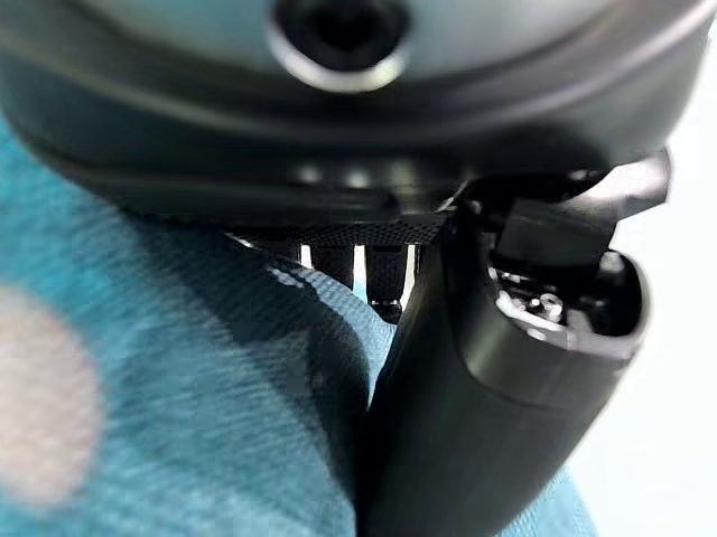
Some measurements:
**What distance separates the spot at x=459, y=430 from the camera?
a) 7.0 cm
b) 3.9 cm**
a)

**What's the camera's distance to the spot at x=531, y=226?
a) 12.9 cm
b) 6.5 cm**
b)

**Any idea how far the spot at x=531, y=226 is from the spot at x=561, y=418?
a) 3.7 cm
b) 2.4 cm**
a)

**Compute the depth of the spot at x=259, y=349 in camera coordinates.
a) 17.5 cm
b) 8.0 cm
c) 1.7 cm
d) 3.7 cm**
b)

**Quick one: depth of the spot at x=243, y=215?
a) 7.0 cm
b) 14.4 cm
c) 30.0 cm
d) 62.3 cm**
a)

